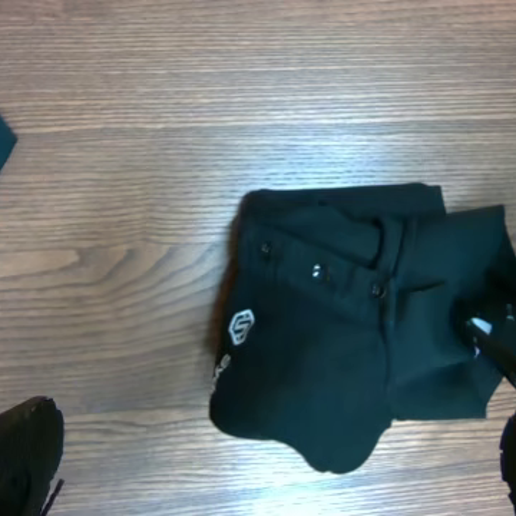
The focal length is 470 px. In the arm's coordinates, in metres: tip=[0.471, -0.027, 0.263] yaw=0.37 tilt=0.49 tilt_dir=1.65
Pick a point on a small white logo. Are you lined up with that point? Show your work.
Small white logo: at (244, 320)
Where the gripper would land: (232, 312)
Gap right in the picture ≈ 0.007 m
Gap up in the picture ≈ -0.004 m
Picture right, in the arm's axes = (cos(yaw), sin(yaw)) = (cos(0.37), sin(0.37)) = (0.932, 0.362)
Picture up, in the arm's axes = (-sin(yaw), cos(yaw)) = (-0.362, 0.932)
Move = gap right × picture right + gap up × picture up = 0.007 × (0.932, 0.362) + (-0.004) × (-0.362, 0.932) = (0.008, -0.001) m
Target = tip + move = (0.471, -0.027) + (0.008, -0.001) = (0.479, -0.028) m
Distance to move = √(0.008² + (-0.001)²) = 0.008 m
Lined up (within 0.02 m)? 0.008 < 0.02, so yes
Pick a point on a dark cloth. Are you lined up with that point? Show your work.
Dark cloth: at (361, 265)
Where the gripper would land: (232, 312)
Gap right in the picture ≈ 0.077 m
Gap up in the picture ≈ 0.033 m
Picture right, in the arm's axes = (cos(yaw), sin(yaw)) = (cos(0.37), sin(0.37)) = (0.932, 0.362)
Picture up, in the arm's axes = (-sin(yaw), cos(yaw)) = (-0.362, 0.932)
Move = gap right × picture right + gap up × picture up = 0.077 × (0.932, 0.362) + 0.033 × (-0.362, 0.932) = (0.060, 0.059) m
Target = tip + move = (0.471, -0.027) + (0.060, 0.059) = (0.531, 0.032) m
Distance to move = √(0.060² + 0.059²) = 0.084 m
Lined up (within 0.02 m)? 0.084 ≥ 0.02, so no
